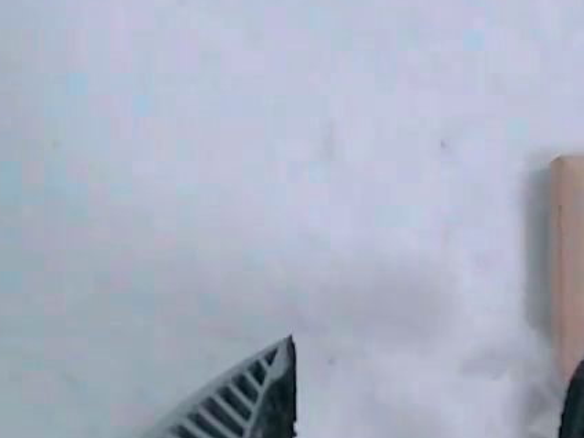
Find the depth of the spot at (339, 29).
(1) 16.6 centimetres (2) 11.2 centimetres
(1) 16.6 centimetres

Find the depth of the spot at (178, 167).
(1) 6.5 centimetres (2) 16.7 centimetres (3) 10.4 centimetres (4) 26.6 centimetres
(2) 16.7 centimetres

Find the depth of the spot at (324, 72).
(1) 8.9 centimetres (2) 57.5 centimetres (3) 30.8 centimetres (4) 16.5 centimetres
(4) 16.5 centimetres

Find the depth of the spot at (210, 182).
(1) 16.5 centimetres (2) 9.0 centimetres
(1) 16.5 centimetres

Find the depth of the spot at (174, 360).
(1) 15.9 centimetres (2) 25.0 centimetres
(1) 15.9 centimetres

Find the depth of the spot at (256, 30).
(1) 16.9 centimetres (2) 35.3 centimetres (3) 24.4 centimetres
(1) 16.9 centimetres

